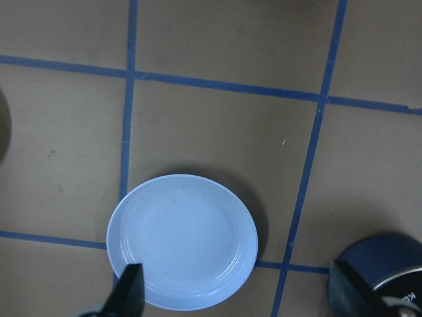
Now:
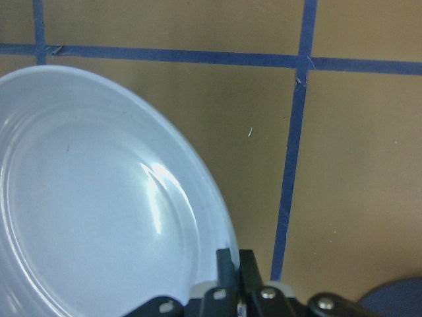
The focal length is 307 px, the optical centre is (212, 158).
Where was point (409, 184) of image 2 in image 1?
[379, 177]
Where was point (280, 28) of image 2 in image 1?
[310, 75]
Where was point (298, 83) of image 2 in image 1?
[318, 112]
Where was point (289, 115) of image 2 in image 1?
[311, 132]
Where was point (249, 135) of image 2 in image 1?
[283, 143]
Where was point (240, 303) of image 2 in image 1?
on the gripper
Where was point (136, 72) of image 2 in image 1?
[207, 96]
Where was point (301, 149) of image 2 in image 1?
[316, 154]
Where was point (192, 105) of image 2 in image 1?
[245, 122]
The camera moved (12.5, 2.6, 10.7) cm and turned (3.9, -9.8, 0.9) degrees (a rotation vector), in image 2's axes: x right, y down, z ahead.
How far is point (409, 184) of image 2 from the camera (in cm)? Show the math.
In image 1: (379, 177)
Lens distortion: small
With the camera's turn undone = (379, 177) rotated by (-3.9, 9.8, -0.9) degrees = (457, 198)
Shift in x = 457 - 409 = 48 px
Pixels from centre = 457 - 212 = 245 px
Depth = (focal length × move right - pixels from centre × move ahead) / shift = (307 × 12.5 - 245 × 10.7) / 48 = (3837.5 - 2621.5) / 48 = 1216 / 48 = 25.3 cm
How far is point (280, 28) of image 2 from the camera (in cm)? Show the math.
In image 1: (310, 75)
Lens distortion: small
With the camera's turn undone = (310, 75) rotated by (-3.9, 9.8, -0.9) degrees = (368, 90)
Shift in x = 368 - 280 = 88 px
Pixels from centre = 368 - 212 = 156 px
Depth = (focal length × move right - pixels from centre × move ahead) / shift = (307 × 12.5 - 156 × 10.7) / 88 = (3837.5 - 1669.2) / 88 = 2168.3 / 88 = 24.6 cm
